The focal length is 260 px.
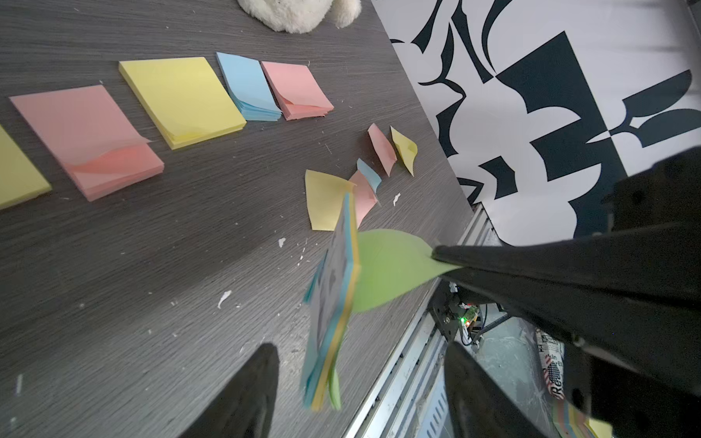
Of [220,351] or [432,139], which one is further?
[432,139]

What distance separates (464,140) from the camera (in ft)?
2.25

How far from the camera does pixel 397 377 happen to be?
0.34 metres

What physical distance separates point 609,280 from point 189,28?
384 mm

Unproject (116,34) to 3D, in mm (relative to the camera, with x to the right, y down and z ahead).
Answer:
(-206, -153, 230)

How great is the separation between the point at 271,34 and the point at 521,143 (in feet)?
1.92

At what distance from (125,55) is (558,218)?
0.82m

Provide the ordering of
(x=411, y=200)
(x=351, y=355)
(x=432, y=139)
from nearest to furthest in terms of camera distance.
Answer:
(x=351, y=355)
(x=411, y=200)
(x=432, y=139)

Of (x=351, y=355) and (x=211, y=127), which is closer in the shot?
(x=211, y=127)

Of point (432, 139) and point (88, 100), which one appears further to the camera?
point (432, 139)

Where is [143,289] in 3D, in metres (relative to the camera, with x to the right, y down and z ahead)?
(-0.152, 0.048, 0.197)

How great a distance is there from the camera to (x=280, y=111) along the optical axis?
0.31 meters

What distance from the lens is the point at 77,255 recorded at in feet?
0.59

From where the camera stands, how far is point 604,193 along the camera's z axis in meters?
0.56

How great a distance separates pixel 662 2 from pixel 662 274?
665mm

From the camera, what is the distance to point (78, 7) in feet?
0.71

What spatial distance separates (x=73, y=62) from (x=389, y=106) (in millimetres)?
454

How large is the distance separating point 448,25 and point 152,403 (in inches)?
31.03

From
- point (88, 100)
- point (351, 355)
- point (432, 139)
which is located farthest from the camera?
point (432, 139)

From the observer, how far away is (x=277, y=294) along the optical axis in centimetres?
26.4

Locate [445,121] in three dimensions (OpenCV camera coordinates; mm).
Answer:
(257, -247, 695)

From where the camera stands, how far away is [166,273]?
20.9 centimetres

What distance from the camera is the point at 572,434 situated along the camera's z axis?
590mm
